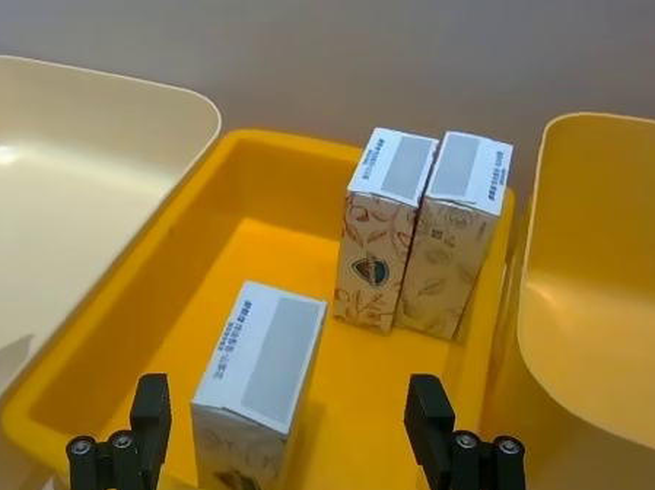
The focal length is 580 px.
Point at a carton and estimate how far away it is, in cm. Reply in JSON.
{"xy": [461, 209], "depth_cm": 26.7}
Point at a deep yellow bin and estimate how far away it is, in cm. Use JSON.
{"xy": [604, 376], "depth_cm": 32.2}
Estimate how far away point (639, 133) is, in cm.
29.3
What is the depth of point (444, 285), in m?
0.303
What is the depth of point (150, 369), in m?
0.326
